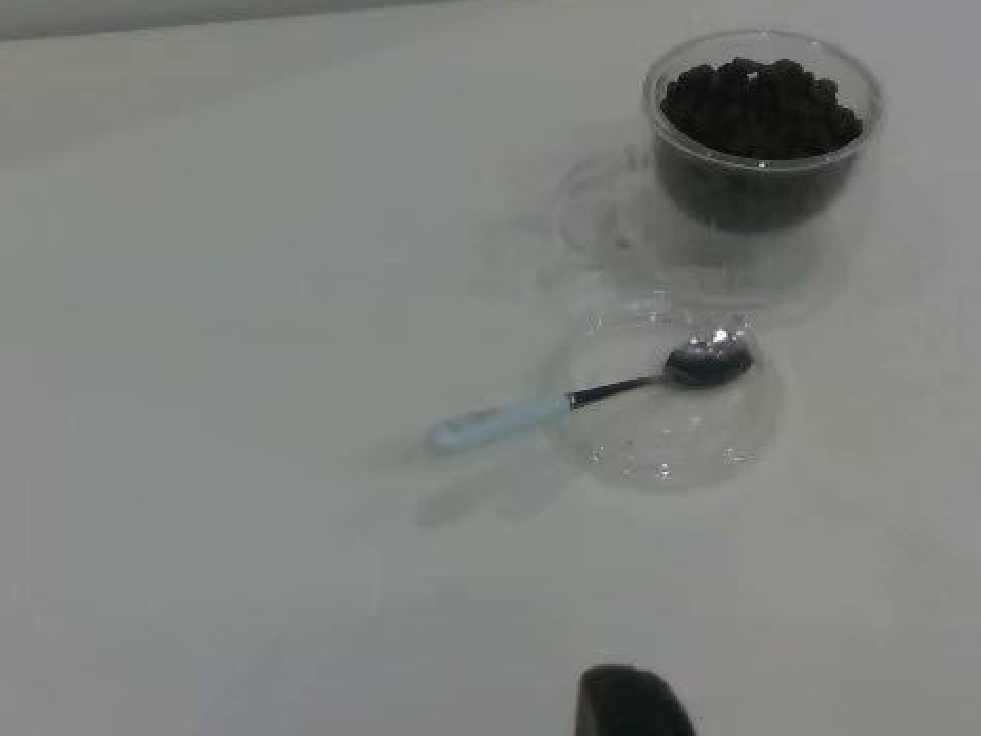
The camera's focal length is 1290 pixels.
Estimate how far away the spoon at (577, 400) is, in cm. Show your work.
Real size ≈ 13.3 cm
Edge pixels: (429, 446), (750, 348)
Size in pixels = √((750 - 429)² + (446 - 348)²) = 336 px
Depth = focal length · real size / size in pixels = 1290 · 13.3 / 336 = 51.1 cm
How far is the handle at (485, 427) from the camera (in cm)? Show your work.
Real size ≈ 5.7 cm
Edge pixels: (428, 442), (570, 407)
Size in pixels = √((570 - 428)² + (442 - 407)²) = 146 px
Depth = focal length · real size / size in pixels = 1290 · 5.7 / 146 = 50.4 cm
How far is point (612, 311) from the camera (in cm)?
52.6
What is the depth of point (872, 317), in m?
0.513
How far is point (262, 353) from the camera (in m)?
0.527
